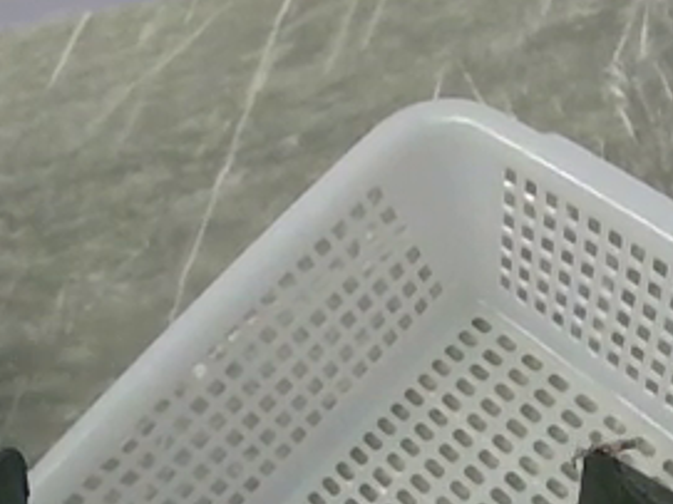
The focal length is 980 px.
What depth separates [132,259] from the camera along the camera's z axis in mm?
554

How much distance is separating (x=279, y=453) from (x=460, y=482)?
84mm

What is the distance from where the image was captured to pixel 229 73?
602 millimetres

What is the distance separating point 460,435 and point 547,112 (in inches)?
7.16

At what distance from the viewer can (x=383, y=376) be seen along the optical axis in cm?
46.2

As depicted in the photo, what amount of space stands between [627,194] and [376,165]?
0.101 meters

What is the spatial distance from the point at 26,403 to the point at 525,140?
1.008 ft

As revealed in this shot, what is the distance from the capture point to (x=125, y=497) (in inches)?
15.61

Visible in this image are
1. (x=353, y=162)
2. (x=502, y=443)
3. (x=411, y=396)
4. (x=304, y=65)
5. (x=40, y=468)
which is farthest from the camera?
(x=304, y=65)

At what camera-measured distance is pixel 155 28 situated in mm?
641

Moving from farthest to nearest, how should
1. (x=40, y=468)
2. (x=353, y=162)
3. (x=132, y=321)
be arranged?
(x=132, y=321), (x=353, y=162), (x=40, y=468)

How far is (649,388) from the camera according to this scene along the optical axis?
413 millimetres

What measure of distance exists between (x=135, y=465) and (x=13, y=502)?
26.1 centimetres

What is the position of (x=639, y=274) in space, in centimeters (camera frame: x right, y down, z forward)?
(11.6, 0.9, 37.7)

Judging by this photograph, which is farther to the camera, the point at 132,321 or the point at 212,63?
the point at 212,63

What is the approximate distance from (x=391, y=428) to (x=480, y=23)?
9.51 inches

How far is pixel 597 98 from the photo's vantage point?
518 millimetres

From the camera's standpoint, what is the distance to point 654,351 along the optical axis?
0.395 m

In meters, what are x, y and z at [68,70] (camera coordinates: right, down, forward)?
(-0.174, -0.116, 0.645)

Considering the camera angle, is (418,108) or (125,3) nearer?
(418,108)

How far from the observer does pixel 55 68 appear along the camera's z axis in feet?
2.134

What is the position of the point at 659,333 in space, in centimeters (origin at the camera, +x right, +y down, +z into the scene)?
(12.8, 3.3, 38.6)
